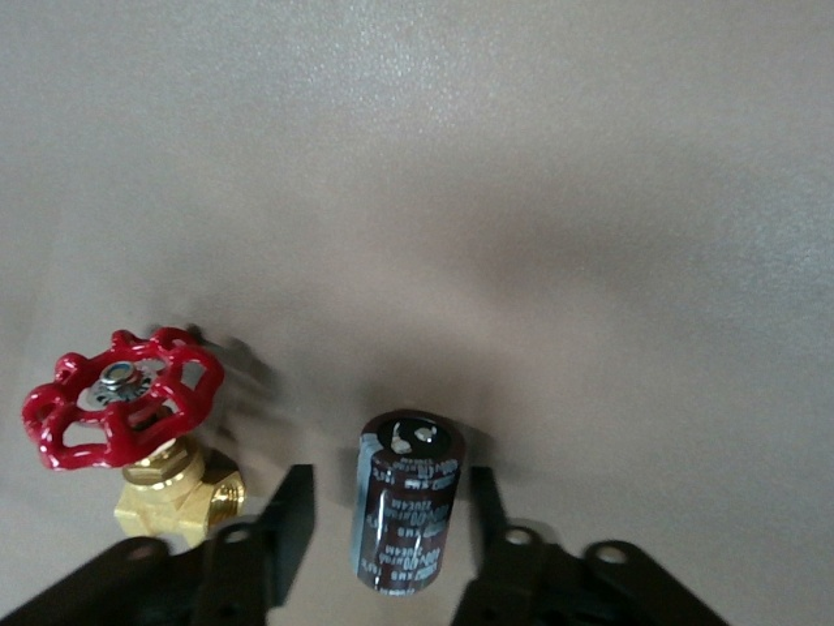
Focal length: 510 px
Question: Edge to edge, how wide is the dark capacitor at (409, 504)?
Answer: Roughly 1 in.

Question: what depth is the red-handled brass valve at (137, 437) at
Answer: I'd estimate 5 in.

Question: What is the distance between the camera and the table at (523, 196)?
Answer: I'd estimate 5 in.

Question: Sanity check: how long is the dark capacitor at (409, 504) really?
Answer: Probably 2 in.

